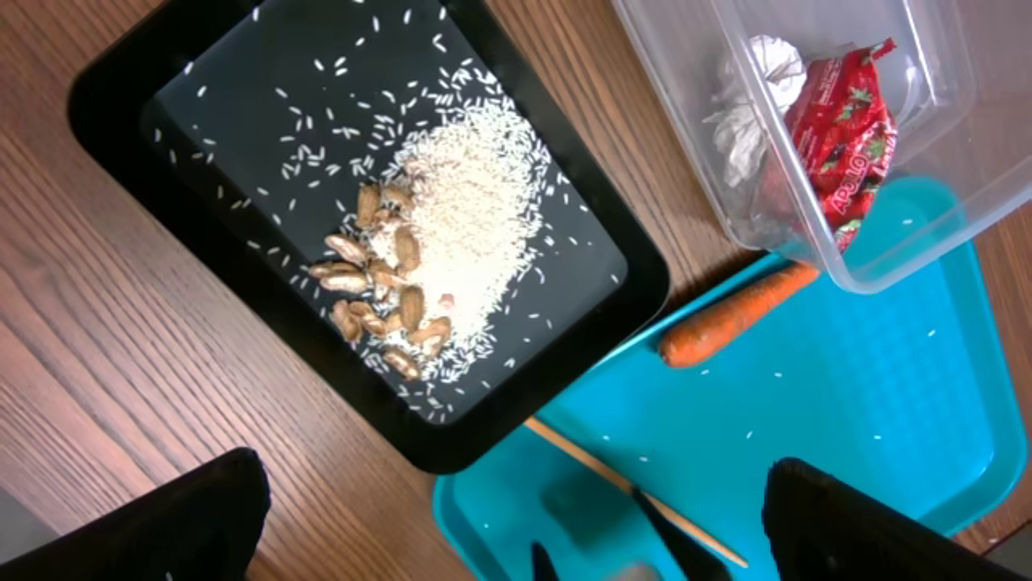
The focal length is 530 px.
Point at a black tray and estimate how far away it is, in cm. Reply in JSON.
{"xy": [245, 45], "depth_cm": 26.8}
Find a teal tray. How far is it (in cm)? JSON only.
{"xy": [858, 386], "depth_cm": 38.8}
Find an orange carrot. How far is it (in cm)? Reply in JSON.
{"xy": [703, 333], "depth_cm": 32.7}
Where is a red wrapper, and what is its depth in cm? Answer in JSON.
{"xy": [840, 121], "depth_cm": 28.0}
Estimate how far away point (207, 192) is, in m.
0.280
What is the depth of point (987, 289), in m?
0.392
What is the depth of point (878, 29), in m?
0.323
